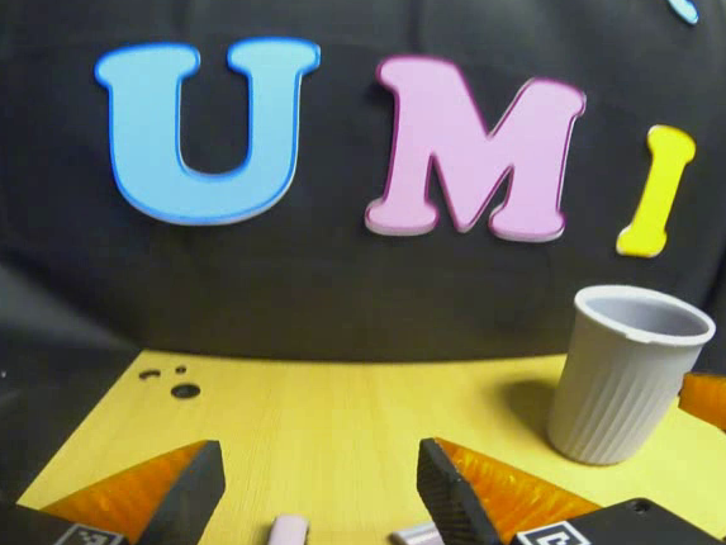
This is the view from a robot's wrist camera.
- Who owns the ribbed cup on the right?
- Can't tell from the photo.
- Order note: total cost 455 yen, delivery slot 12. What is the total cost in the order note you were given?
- 455 yen
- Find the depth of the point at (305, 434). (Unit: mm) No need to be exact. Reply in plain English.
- It's 601mm away.
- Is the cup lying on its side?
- No, it's upright.
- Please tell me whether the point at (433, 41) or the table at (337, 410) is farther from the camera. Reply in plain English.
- The table at (337, 410) lies farther out.
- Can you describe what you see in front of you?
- A light wooden table with a grey ribbed cup on its right side stands before a black cloth backdrop with colourful letters on it, and gripper fingers with orange parts show at the bottom.
